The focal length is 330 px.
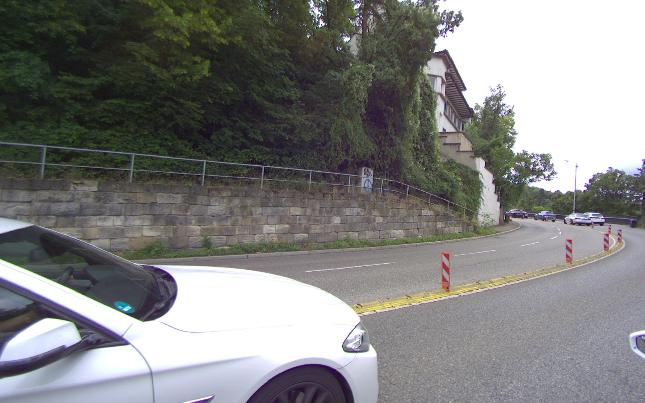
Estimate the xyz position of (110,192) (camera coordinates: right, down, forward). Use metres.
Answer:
(-5.84, -0.30, 9.00)

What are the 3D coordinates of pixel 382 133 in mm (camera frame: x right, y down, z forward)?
(2991, -3522, 17294)

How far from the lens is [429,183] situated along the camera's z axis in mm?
19759

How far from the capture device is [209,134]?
14.1m

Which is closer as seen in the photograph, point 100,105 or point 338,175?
point 100,105

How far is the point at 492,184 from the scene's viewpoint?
29048 mm

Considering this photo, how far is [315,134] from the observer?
1475 centimetres

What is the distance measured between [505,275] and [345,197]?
23.6ft

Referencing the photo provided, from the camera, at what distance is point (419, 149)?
21.3 m

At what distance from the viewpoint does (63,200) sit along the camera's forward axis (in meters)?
8.48

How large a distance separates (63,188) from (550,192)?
82017 millimetres

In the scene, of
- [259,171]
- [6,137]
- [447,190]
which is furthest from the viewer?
[447,190]

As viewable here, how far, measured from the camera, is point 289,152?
642 inches

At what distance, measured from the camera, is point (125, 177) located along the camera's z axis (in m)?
10.6

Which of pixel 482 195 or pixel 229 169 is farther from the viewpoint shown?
pixel 482 195

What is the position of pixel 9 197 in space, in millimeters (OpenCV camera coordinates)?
(-7595, -145, 7955)

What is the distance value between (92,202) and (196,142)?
511cm

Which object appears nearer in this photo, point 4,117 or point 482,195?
point 4,117

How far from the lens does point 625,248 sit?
13666 mm

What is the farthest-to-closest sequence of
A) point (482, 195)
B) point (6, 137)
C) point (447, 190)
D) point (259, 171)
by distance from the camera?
point (482, 195), point (447, 190), point (259, 171), point (6, 137)

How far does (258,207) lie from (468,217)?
583 inches

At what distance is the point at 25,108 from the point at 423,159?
18633 millimetres

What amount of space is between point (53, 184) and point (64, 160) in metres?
2.13
